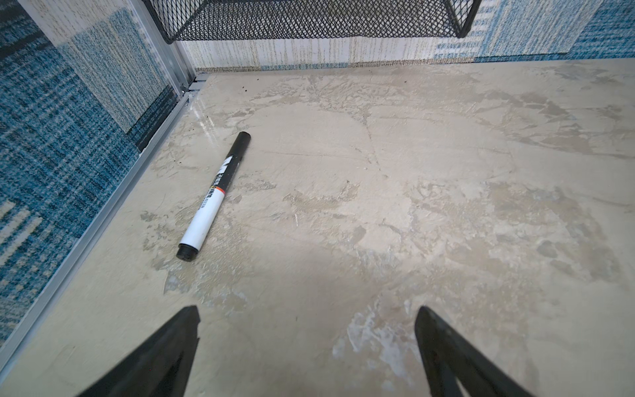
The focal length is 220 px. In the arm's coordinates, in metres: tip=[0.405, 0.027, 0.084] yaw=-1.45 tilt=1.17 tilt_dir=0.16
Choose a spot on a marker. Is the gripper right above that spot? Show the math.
Marker: at (195, 235)
Spot straight below the gripper: (311, 345)
Offset right in the picture ≈ -0.095 m
Offset up in the picture ≈ 0.073 m
Picture right, in the arm's axes = (cos(yaw), sin(yaw)) = (cos(-1.45), sin(-1.45)) = (0.121, -0.993)
Picture up, in the arm's axes = (-sin(yaw), cos(yaw)) = (0.993, 0.121)
Move = offset right × picture right + offset up × picture up = -0.095 × (0.121, -0.993) + 0.073 × (0.993, 0.121) = (0.061, 0.103) m
New position = tip + move = (0.405, 0.027) + (0.061, 0.103) = (0.466, 0.130) m
Length of the move = √(0.061² + 0.103²) = 0.120 m
Lined up (within 0.02 m)? 0.120 ≥ 0.02, so no
